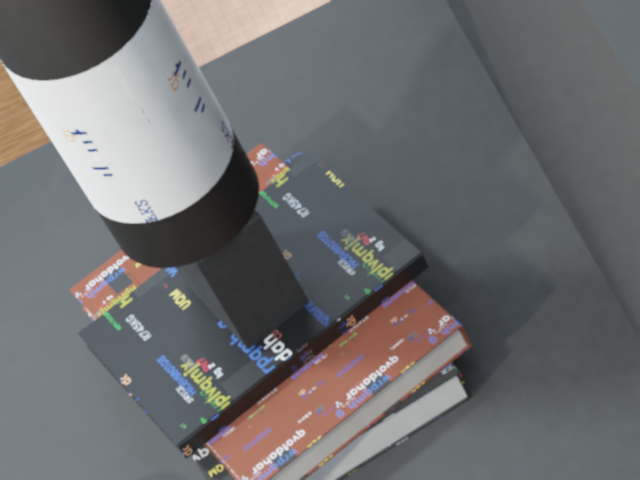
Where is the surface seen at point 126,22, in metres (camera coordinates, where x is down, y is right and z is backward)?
(-0.110, -0.098, -1.242)

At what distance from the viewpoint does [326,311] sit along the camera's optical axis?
1.41 meters

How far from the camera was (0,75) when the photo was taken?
102.01 inches

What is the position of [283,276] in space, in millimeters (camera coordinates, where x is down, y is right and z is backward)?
(21, -21, -1394)

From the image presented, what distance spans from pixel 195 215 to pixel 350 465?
179 mm

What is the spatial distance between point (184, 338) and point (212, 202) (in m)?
0.13

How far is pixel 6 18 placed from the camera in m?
1.22

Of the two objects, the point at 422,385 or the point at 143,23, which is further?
the point at 422,385

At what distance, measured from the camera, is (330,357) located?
55.20 inches

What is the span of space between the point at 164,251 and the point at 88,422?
0.19 metres

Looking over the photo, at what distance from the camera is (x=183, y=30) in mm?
2880

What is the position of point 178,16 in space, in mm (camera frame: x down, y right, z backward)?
(-264, -167, -2899)

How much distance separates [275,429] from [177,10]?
1.58 metres

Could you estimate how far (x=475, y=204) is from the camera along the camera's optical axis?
1.50 m

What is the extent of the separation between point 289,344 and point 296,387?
25 mm

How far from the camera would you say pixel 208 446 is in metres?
1.42

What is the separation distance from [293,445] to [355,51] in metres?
0.35

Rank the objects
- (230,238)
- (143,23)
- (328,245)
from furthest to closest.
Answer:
(328,245)
(230,238)
(143,23)

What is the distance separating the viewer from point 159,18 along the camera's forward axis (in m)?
1.27

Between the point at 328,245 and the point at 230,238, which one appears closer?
the point at 230,238

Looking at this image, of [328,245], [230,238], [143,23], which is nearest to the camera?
[143,23]

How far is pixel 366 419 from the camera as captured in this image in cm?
138.3
